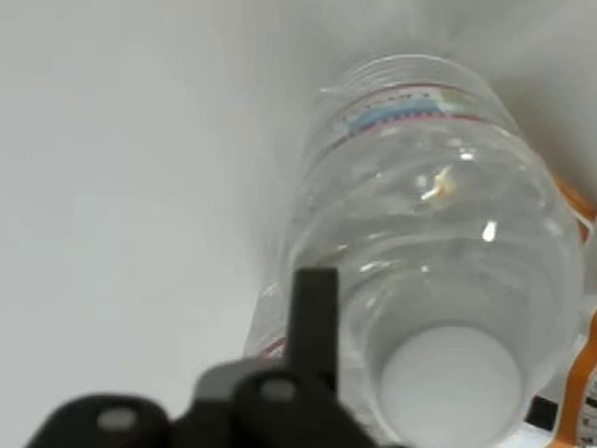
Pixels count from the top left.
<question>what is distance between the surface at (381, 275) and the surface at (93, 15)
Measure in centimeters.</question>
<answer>20.0</answer>
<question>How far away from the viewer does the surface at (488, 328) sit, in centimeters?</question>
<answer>16.6</answer>
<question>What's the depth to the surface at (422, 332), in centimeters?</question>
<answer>16.6</answer>
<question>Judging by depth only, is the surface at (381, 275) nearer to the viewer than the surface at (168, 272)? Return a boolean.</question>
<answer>True</answer>
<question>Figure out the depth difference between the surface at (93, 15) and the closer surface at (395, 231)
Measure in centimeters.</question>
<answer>15.7</answer>
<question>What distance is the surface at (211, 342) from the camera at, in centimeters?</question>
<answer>37.6</answer>
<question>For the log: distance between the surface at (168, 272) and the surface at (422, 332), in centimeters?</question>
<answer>21.3</answer>
